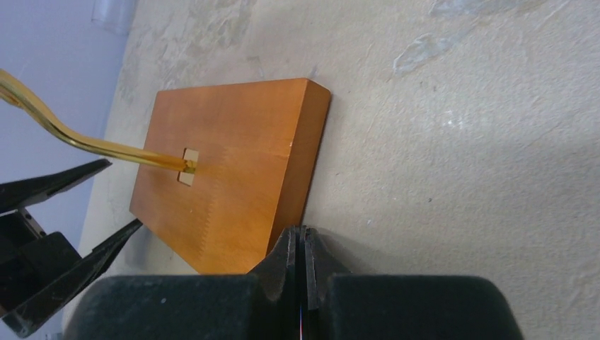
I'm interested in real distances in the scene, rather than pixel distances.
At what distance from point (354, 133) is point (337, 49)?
52 mm

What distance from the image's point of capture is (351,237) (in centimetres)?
14.0

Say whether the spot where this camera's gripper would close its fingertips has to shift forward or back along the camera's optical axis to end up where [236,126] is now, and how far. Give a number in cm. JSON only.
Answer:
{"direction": "forward", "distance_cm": 3.7}

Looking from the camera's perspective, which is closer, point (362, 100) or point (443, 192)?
point (443, 192)

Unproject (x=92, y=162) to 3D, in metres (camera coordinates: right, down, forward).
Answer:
(-0.200, -0.010, 0.285)

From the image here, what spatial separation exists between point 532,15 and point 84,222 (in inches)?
24.22

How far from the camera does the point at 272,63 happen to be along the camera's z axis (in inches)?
8.16

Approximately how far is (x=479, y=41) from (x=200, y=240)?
0.579ft

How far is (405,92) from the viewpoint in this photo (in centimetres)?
13.4

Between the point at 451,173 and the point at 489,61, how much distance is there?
0.142 ft

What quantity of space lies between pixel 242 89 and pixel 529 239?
16.0 centimetres

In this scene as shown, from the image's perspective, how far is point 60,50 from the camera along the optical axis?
0.481 meters

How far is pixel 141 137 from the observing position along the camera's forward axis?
0.374 m

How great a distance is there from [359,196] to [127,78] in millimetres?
478

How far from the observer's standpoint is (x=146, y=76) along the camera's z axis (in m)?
0.405

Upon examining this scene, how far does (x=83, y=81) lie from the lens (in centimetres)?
50.5

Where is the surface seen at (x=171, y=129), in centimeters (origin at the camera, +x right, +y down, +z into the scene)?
(-10.9, -3.5, 25.0)

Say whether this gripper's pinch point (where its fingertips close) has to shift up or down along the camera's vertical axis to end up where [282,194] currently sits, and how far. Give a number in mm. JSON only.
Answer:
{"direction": "up", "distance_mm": 26}

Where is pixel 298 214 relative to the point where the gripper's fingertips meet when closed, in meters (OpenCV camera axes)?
(-0.001, -0.014, 0.014)

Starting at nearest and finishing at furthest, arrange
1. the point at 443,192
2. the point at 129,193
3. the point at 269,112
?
the point at 443,192
the point at 269,112
the point at 129,193

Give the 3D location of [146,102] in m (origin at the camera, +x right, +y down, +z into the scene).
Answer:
(-0.201, -0.090, 0.386)

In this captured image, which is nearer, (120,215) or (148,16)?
(120,215)

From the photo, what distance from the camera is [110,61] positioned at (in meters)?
0.528

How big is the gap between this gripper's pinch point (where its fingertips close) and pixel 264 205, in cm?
2.8

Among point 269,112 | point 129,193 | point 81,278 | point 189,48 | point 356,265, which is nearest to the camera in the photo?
point 356,265

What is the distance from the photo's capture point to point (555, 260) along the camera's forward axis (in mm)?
90
